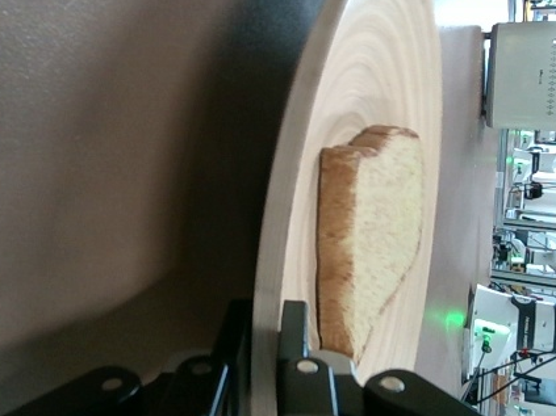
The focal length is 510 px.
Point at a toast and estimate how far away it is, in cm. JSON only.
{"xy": [383, 218], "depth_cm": 28.2}
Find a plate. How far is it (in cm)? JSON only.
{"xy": [362, 59], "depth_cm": 26.8}
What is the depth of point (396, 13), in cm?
27.9
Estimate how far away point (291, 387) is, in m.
0.112
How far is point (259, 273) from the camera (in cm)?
14.7
